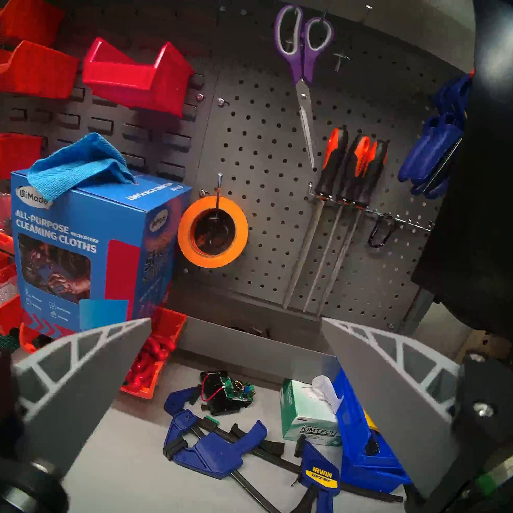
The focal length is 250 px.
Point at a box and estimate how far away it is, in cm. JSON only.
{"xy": [309, 415], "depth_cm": 42.9}
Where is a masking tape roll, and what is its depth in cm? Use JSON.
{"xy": [203, 205], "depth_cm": 40.8}
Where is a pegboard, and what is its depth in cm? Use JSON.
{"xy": [249, 139], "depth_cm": 40.7}
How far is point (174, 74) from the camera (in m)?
0.316
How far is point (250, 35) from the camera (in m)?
0.355
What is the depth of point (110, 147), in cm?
28.6
